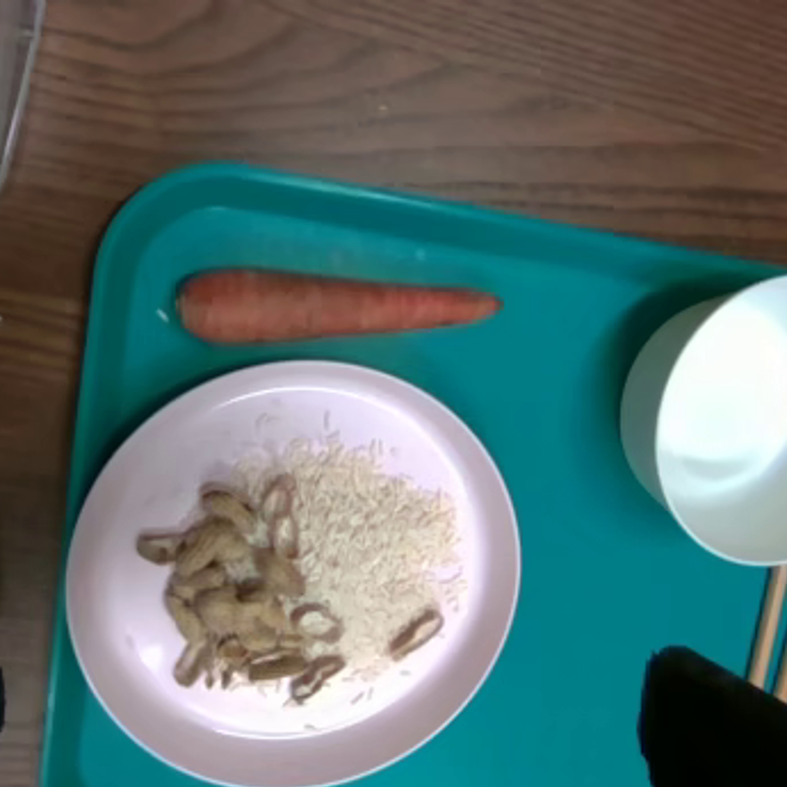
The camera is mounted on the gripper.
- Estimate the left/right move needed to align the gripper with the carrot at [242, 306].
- 2.9 centimetres left.
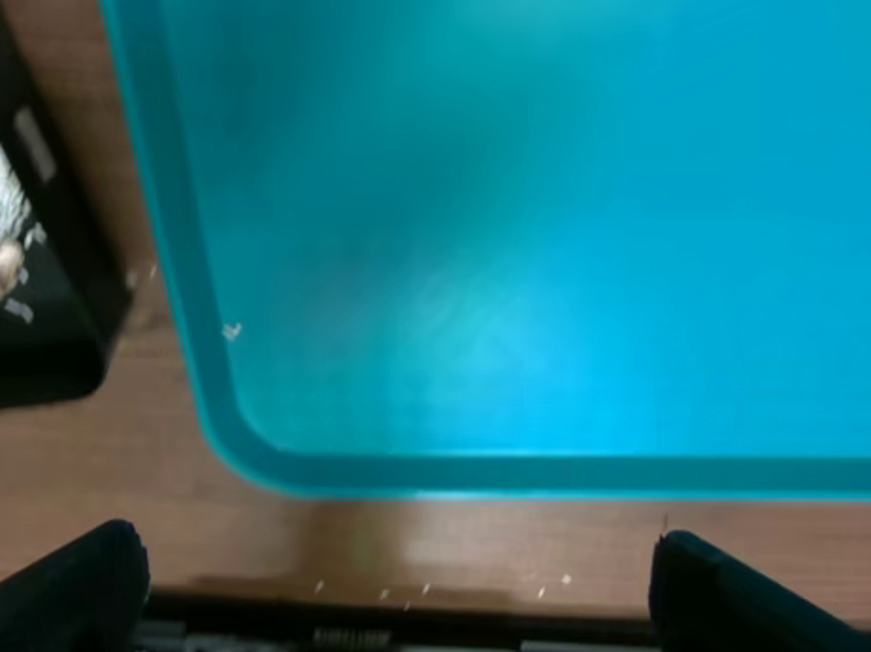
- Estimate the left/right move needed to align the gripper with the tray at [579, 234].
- 7.1 centimetres right.
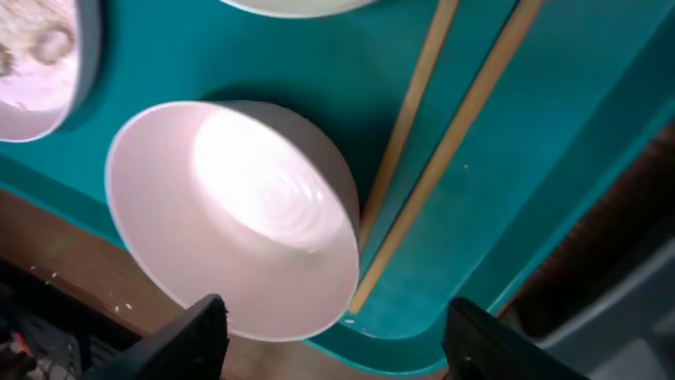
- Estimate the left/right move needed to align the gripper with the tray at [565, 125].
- 8.7 centimetres right.
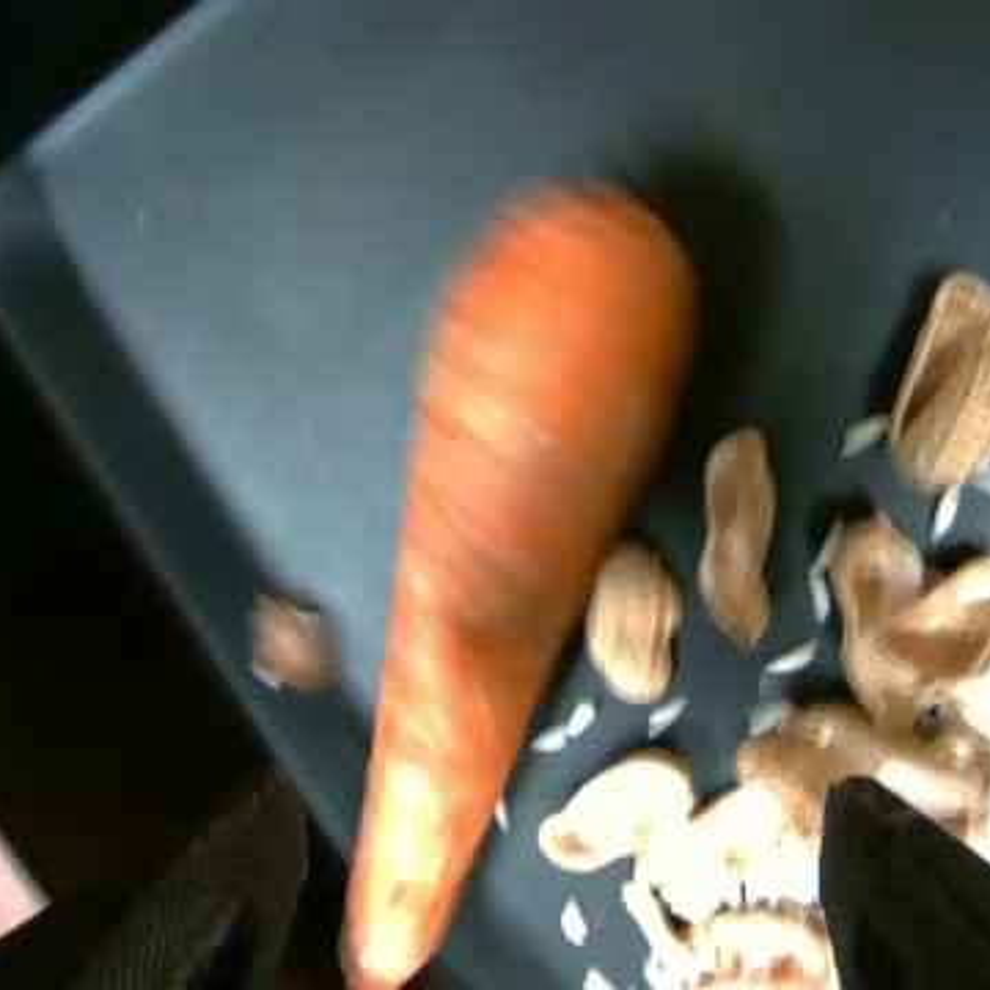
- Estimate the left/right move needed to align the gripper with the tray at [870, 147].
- 3.8 centimetres right.
